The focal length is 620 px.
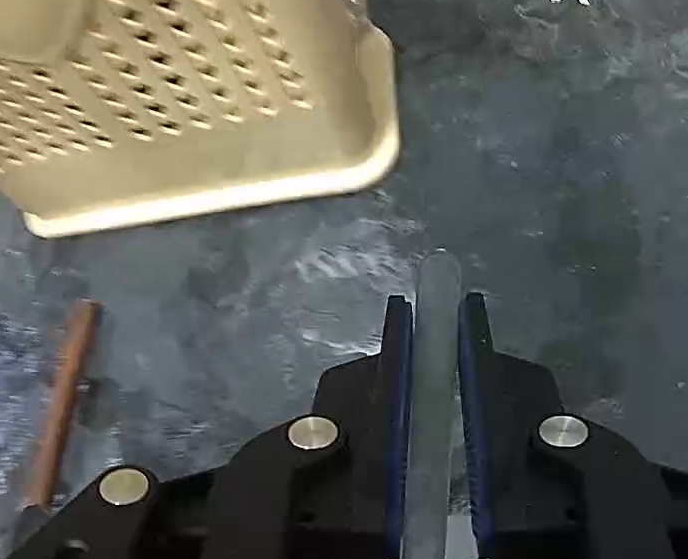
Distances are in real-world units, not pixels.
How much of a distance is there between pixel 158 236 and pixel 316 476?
0.413 ft

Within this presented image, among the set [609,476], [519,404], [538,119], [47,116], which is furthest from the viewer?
[538,119]

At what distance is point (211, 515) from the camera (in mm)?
72

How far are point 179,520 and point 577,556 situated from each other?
0.05m

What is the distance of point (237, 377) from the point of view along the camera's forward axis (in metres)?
0.16

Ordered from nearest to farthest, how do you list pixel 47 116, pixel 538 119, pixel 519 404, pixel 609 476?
pixel 609 476 < pixel 519 404 < pixel 47 116 < pixel 538 119

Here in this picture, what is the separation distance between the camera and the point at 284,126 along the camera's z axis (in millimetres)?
152

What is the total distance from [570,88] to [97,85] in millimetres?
133

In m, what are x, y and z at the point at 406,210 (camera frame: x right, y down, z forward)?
(0.017, -0.019, 0.167)

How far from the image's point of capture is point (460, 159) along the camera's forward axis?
6.65 inches

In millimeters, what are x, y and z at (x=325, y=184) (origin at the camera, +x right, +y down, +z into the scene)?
(-5, -27, 173)

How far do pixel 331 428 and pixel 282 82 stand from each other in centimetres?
8.4

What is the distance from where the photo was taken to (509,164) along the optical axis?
0.16 metres

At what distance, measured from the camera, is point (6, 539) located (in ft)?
0.53

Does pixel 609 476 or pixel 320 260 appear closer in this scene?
pixel 609 476

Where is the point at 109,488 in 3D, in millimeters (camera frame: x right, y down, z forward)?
(-31, 29, 75)

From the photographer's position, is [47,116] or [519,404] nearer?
[519,404]

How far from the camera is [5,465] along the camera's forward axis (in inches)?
6.70

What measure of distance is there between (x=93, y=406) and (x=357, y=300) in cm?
8.5

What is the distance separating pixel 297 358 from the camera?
0.16 metres

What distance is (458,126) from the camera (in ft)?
0.57

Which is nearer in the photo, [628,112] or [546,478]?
[546,478]
